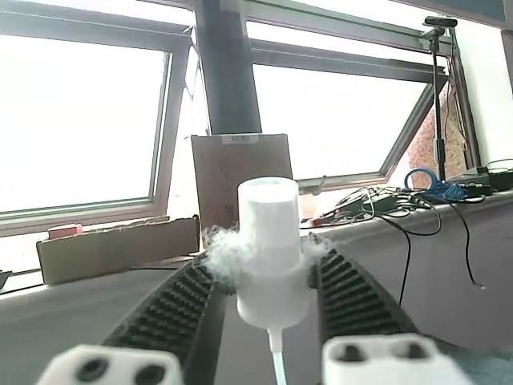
Query: Estimate the distance from the camera to the cardboard box at (102, 252). Report lengths in inches.
Result: 17 inches
Query: the cardboard box at (102, 252), width
Report lengths in inches.
Result: 2 inches
